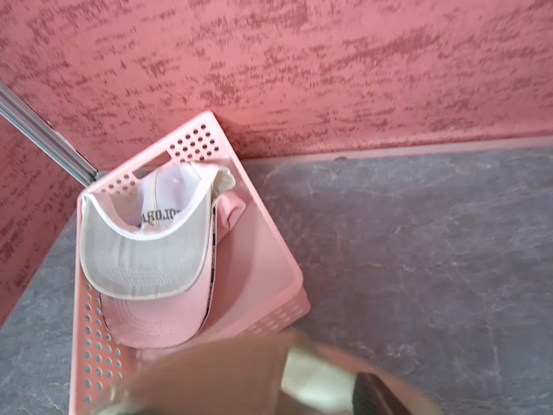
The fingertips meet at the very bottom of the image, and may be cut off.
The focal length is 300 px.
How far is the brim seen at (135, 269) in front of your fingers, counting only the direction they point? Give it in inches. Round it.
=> 10 in
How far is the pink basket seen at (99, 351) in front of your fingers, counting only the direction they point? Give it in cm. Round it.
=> 19 cm
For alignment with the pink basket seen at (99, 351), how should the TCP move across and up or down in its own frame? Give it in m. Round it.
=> left: 0.18 m; down: 0.19 m
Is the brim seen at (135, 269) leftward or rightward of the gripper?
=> left
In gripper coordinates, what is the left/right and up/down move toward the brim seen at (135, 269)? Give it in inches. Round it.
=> left: 6 in; down: 6 in
